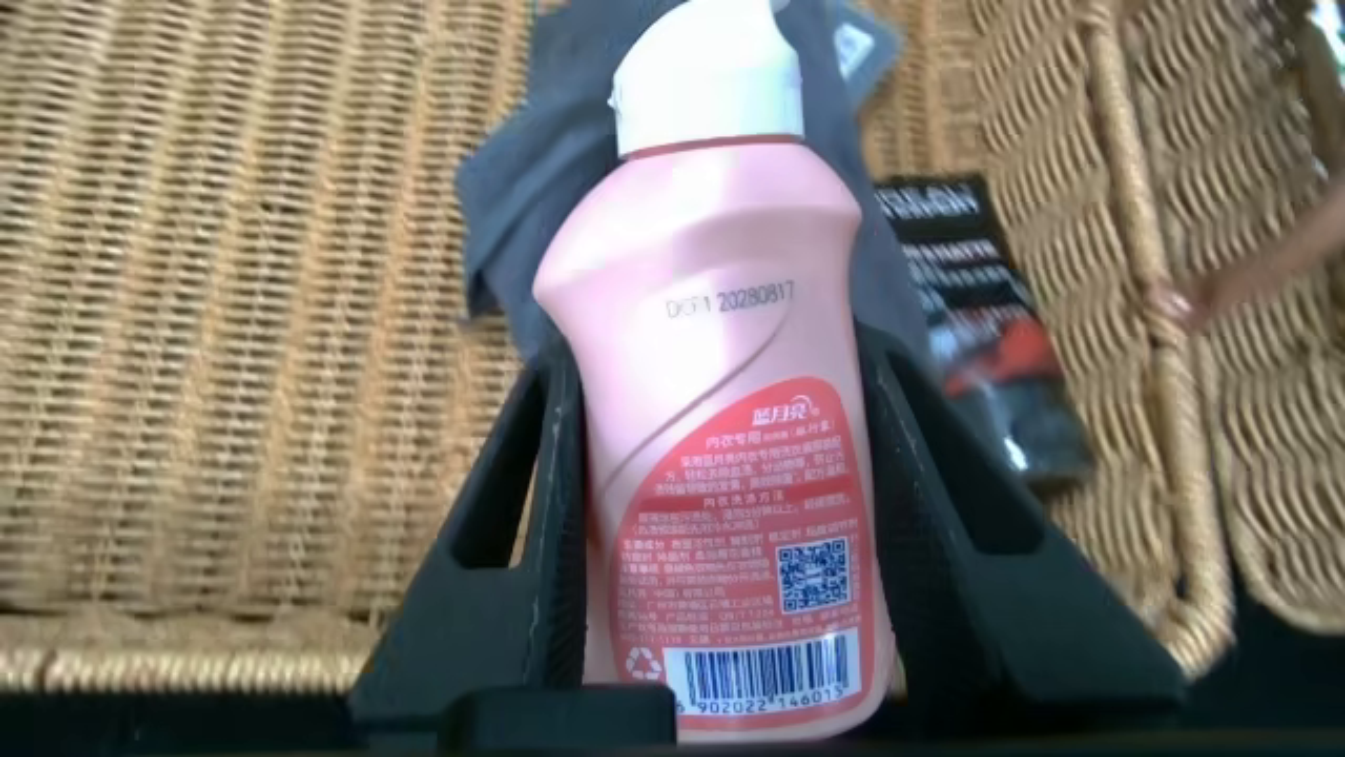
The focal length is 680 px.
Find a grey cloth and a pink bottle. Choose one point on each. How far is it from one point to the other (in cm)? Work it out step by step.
Grey cloth: pixel (543, 158), depth ~ 19.8 cm
Pink bottle: pixel (694, 291), depth ~ 9.4 cm
Gap across the image ~ 6.5 cm
Depth gap = 19.8 - 9.4 = 10.4 cm
Straight-line distance = sqrt(gap across the image**2 + depth gap**2) = sqrt(6.5**2 + 10.4**2) = 12.3 cm
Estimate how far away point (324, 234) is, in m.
0.235
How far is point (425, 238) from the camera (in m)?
0.240
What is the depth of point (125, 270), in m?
0.223
